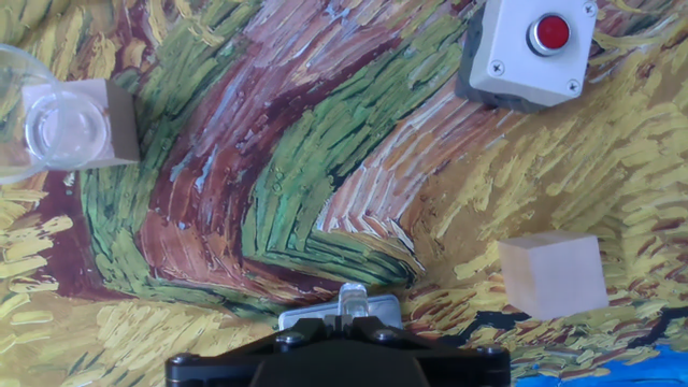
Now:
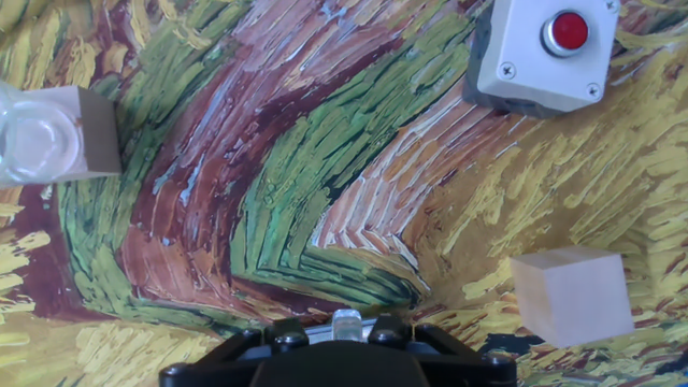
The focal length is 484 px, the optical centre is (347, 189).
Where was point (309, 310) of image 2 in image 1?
[314, 288]
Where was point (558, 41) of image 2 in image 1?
[542, 41]
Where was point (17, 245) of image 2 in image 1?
[42, 229]
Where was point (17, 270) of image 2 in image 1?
[42, 252]
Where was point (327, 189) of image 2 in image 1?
[331, 177]
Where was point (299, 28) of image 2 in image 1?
[305, 27]
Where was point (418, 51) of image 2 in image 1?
[415, 49]
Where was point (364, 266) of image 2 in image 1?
[365, 248]
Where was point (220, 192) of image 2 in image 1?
[233, 180]
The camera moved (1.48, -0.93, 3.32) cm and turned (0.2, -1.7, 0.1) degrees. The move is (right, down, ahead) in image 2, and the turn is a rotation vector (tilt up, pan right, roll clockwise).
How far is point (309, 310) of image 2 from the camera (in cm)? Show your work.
Match in image 1: (314, 288)
Lens distortion: small
Without the rotation = (314, 288) rotated by (-0.2, 1.7, -0.1) degrees = (329, 290)
Parallax in x = 329 - 309 = 20 px
Pixels from centre = 329 - 347 = -18 px
Depth = (focal length * move right - pixels from centre * move ahead) / parallax = (484 * 1.48 - (-18) * 3.32) / 20 = (716.32 - (-59.76)) / 20 = 776.08 / 20 = 38.8 cm
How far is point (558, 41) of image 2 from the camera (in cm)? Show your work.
Match in image 1: (542, 41)
Lens distortion: small
Without the rotation = (542, 41) rotated by (-0.2, 1.7, -0.1) degrees = (558, 41)
Parallax in x = 558 - 558 = 0 px, too small to triangulate
Estimated depth ~ 31.9 cm
